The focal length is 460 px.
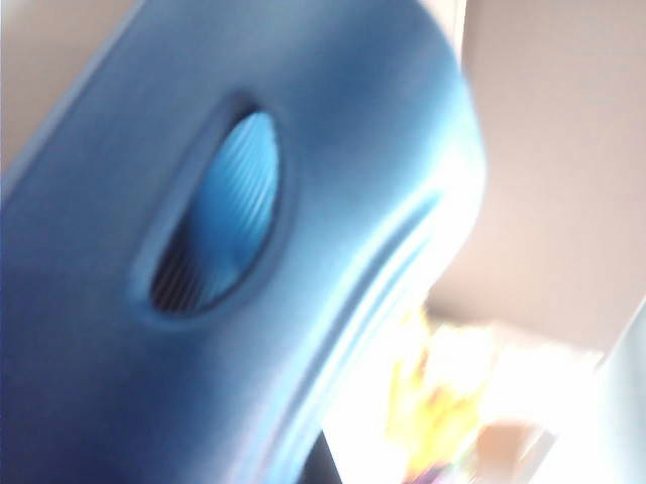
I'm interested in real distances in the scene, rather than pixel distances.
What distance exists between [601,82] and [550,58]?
56 millimetres

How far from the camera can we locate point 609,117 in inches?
19.43

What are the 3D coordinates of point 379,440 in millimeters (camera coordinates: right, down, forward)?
(69, 287, 670)

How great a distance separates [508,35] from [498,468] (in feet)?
2.263

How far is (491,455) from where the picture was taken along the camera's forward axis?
79.4 cm

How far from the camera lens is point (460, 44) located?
49.0 cm

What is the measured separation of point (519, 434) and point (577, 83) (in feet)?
1.975

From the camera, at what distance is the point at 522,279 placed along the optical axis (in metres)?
0.724

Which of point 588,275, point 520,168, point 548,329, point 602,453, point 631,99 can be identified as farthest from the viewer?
point 602,453

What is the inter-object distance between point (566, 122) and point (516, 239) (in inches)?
7.89

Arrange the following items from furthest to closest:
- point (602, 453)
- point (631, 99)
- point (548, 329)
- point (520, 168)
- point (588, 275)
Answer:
point (602, 453) > point (548, 329) > point (588, 275) > point (520, 168) > point (631, 99)

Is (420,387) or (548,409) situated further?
(548,409)

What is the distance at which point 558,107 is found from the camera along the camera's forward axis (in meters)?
0.506

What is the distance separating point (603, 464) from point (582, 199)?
5.355 feet

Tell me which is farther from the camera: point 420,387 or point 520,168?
point 420,387

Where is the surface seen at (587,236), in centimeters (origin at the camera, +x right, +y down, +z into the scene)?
(34.4, -0.9, 61.8)

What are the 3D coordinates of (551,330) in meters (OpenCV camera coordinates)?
(0.379, 0.150, 0.793)

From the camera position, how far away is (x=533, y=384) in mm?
803

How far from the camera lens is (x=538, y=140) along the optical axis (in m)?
0.543

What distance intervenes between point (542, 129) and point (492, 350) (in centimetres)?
42.2

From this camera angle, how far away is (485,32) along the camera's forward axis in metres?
0.479

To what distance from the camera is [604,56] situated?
45.4 centimetres

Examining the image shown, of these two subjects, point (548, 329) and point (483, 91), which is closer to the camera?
point (483, 91)
